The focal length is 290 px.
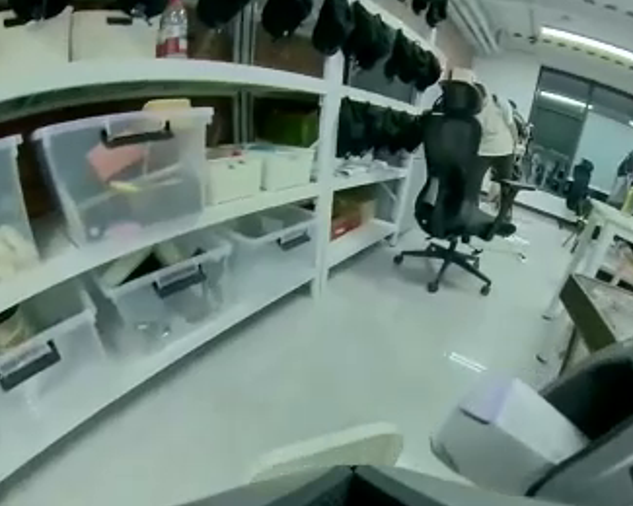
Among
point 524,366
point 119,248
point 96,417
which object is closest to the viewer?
point 119,248

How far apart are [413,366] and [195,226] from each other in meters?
0.995

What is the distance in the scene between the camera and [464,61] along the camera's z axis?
13.413ft

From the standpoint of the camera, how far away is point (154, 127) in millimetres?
668

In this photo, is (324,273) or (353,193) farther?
(353,193)

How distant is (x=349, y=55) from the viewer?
1.180m

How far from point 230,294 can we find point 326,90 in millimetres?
895

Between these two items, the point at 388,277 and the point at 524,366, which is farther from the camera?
the point at 388,277

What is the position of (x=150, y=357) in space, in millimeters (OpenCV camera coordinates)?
(-568, 327, 895)

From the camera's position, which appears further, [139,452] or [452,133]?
[452,133]

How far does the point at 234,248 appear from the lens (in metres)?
1.100

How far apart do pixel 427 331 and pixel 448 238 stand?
65.0 centimetres

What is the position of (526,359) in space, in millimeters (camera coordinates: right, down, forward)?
(1047, 486, 1186)

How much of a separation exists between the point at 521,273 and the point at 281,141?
203.0 centimetres

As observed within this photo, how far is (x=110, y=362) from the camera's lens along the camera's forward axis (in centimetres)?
82.3

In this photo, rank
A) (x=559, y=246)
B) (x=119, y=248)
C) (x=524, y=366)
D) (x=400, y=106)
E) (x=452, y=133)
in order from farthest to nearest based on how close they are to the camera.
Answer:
(x=559, y=246) > (x=400, y=106) > (x=452, y=133) > (x=524, y=366) > (x=119, y=248)

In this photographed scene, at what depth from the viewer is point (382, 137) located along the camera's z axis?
1568 mm

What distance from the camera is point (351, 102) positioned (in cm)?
130.4

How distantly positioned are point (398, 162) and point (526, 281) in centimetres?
133.7

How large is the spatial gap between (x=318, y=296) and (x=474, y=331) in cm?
85.7

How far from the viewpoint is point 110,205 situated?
2.204ft

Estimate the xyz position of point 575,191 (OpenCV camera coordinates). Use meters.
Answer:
(3.926, -1.172, 3.692)

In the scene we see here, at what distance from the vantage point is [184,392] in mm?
976
